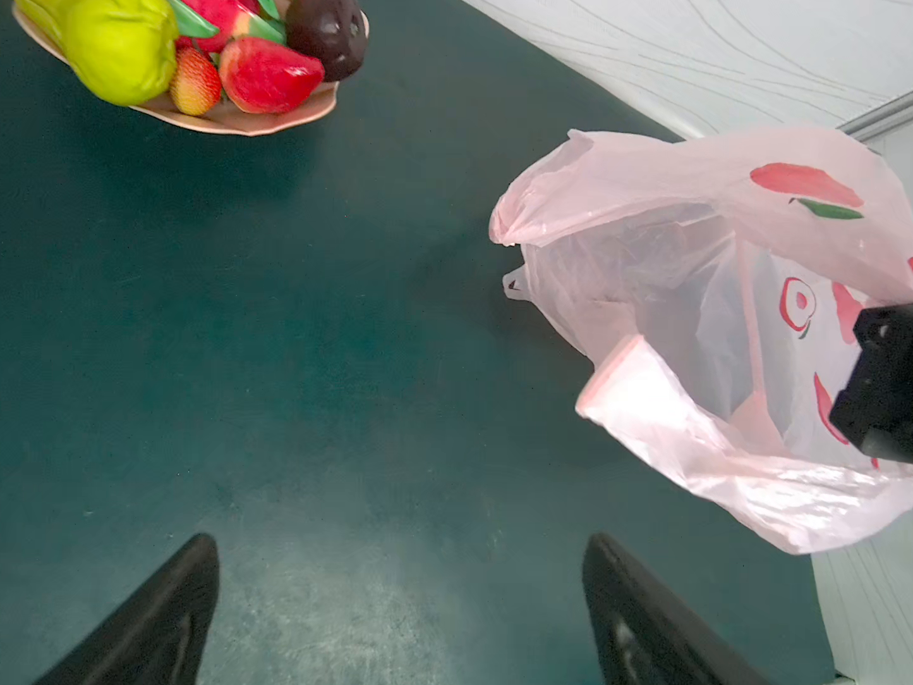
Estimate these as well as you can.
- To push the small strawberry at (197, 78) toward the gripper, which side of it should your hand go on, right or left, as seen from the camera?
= left
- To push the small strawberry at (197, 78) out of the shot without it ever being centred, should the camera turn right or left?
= right
